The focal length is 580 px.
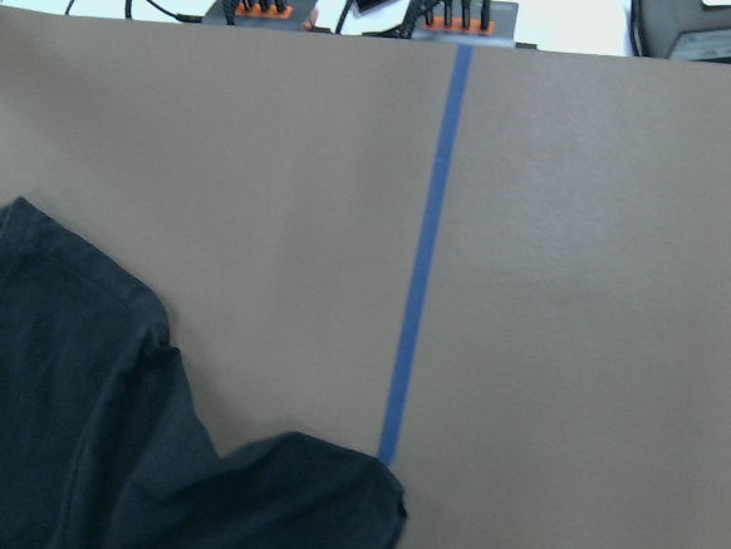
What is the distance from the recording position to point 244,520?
12.31 inches

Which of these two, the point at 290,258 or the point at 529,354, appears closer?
the point at 529,354

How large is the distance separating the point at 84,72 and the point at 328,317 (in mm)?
263

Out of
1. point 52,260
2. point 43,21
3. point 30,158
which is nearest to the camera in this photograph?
point 52,260

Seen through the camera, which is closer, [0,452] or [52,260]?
[0,452]

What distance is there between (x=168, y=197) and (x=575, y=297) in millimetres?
261

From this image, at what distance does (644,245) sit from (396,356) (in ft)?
0.501

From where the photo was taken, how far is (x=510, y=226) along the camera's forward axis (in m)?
0.341

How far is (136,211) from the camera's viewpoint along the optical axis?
1.259 ft

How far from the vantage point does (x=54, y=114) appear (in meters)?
0.415

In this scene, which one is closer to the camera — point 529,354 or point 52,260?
point 529,354

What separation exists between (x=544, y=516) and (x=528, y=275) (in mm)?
128

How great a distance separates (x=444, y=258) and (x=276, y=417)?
0.437ft

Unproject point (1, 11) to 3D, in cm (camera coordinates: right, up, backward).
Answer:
(-28.0, 20.3, -44.6)

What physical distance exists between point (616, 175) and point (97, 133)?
1.124ft

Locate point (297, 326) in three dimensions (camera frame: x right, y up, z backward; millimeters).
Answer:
(-41, -30, -343)

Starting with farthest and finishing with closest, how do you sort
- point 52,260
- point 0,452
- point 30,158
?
point 30,158 → point 52,260 → point 0,452

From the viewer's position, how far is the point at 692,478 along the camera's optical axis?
28.8 cm

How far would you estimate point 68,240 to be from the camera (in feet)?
1.225

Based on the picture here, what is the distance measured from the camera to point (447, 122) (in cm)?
36.7

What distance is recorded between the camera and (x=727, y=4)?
0.397m

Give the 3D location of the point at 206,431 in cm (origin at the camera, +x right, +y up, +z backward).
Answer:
(-9.0, -8.9, -32.7)

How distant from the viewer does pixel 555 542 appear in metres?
0.289
